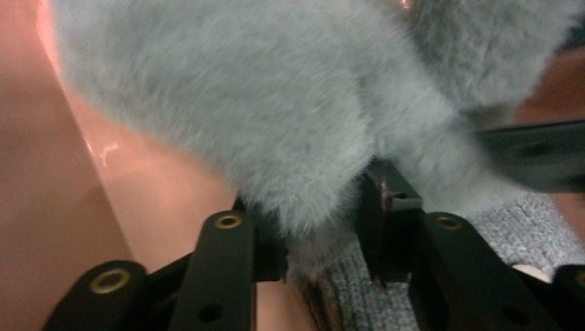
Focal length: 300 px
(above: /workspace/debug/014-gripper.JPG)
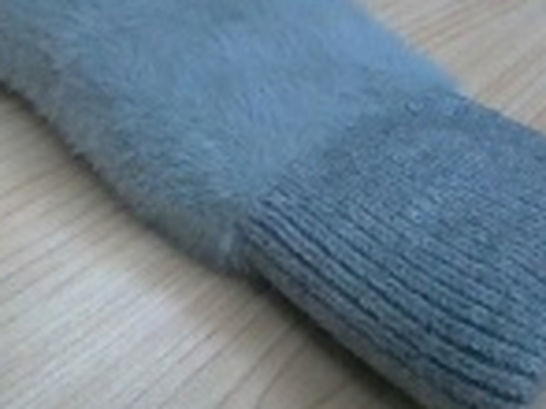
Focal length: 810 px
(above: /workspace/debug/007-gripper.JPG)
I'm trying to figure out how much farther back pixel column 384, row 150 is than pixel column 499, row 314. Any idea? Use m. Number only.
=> 0.030
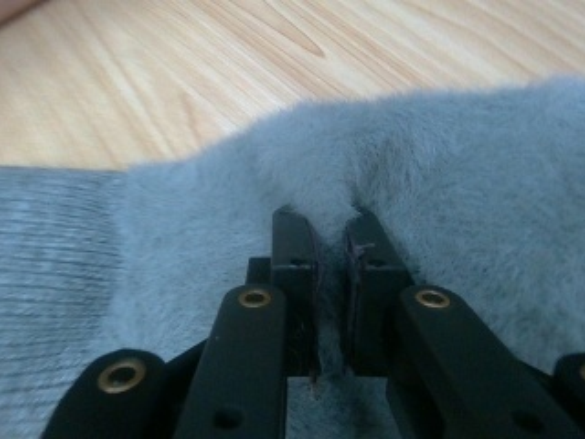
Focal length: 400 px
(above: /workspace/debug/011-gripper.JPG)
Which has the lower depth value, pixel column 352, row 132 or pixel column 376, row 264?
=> pixel column 376, row 264
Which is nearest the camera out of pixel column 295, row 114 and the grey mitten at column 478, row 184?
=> grey mitten at column 478, row 184
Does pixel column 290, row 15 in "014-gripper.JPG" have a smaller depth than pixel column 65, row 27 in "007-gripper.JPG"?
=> yes
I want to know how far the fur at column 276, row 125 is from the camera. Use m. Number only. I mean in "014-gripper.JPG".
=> 0.083
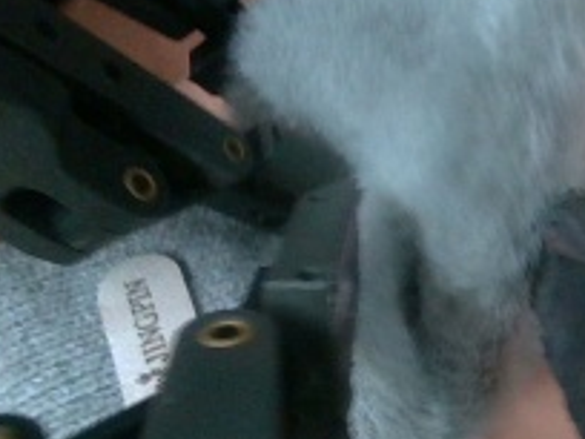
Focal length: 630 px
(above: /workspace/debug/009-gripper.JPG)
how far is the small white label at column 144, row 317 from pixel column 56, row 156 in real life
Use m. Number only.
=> 0.073
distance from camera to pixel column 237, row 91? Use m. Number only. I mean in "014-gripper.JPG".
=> 0.081
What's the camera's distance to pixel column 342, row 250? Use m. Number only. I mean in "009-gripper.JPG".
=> 0.081
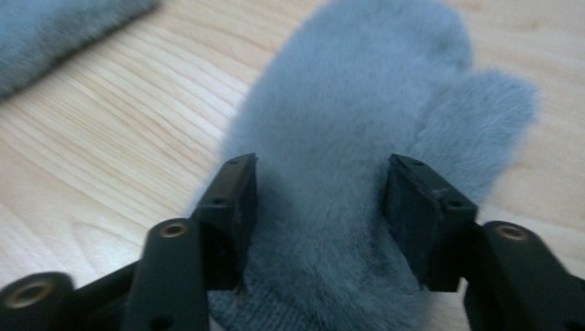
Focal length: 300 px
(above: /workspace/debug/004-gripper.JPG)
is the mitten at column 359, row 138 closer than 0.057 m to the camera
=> no
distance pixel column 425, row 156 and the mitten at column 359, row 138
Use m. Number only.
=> 0.022
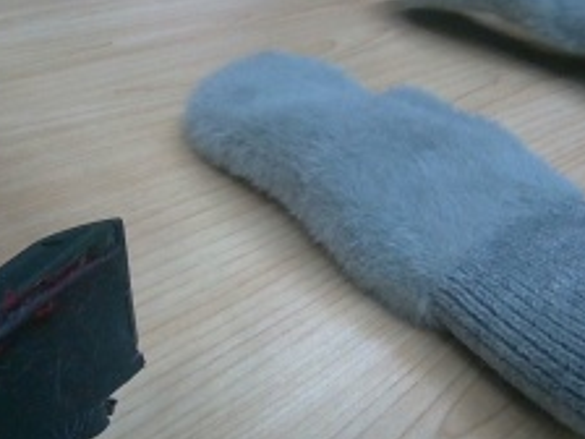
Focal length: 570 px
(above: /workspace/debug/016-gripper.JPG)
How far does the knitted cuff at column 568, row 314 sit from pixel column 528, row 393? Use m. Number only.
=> 0.023
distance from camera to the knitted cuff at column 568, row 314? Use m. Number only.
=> 0.141
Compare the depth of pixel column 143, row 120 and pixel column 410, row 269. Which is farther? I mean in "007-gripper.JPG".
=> pixel column 143, row 120
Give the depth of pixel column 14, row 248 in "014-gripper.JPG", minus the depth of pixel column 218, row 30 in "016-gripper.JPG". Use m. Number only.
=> -0.244
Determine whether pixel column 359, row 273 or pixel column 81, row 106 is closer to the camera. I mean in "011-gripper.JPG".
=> pixel column 359, row 273
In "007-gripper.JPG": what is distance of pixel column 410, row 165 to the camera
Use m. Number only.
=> 0.175
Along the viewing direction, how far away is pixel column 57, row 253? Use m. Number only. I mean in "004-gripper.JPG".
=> 0.123
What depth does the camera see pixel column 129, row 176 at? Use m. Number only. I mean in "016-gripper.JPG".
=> 0.235
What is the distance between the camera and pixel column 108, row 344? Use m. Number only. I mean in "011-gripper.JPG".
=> 0.105
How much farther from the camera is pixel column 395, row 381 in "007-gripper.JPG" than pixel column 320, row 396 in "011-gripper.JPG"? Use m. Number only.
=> 0.065
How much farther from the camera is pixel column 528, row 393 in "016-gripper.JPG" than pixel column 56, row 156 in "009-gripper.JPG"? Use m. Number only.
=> 0.051
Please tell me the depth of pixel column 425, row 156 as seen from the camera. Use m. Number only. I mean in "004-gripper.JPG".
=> 0.098
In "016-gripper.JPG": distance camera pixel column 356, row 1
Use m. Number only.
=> 0.429
